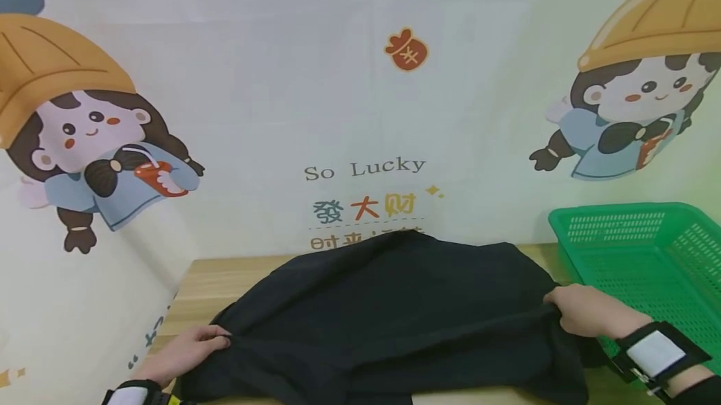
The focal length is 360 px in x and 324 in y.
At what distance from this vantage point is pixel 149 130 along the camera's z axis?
1.908 ft

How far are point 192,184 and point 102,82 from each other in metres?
0.212

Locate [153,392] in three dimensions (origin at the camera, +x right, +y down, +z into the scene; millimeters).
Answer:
(-254, 261, 449)

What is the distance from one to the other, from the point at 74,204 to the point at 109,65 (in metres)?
0.225

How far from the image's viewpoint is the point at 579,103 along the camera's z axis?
1.761 feet

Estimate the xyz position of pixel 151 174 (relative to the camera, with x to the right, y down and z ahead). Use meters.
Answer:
(-0.363, -0.054, 0.637)

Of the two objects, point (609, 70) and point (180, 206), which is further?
point (180, 206)

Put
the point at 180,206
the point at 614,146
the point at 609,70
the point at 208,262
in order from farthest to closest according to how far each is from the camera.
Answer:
the point at 208,262, the point at 180,206, the point at 614,146, the point at 609,70

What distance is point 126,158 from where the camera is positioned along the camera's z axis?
24.01 inches

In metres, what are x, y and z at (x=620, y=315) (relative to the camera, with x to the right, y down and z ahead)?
(0.298, 0.144, 0.398)

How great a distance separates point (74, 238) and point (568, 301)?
0.693 metres

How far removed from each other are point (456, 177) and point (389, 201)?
0.141m

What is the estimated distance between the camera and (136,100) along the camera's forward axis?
0.545 metres

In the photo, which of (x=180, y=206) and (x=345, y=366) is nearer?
(x=345, y=366)

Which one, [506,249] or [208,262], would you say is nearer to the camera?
[506,249]

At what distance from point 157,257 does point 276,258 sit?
22.7cm

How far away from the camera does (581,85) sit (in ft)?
1.711

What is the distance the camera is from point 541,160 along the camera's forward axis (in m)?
0.607

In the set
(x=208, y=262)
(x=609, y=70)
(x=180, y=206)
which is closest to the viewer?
(x=609, y=70)

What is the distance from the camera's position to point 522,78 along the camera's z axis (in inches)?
20.78

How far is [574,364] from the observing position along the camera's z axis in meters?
0.481

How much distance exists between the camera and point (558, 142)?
0.584m

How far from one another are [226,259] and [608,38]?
0.800 m
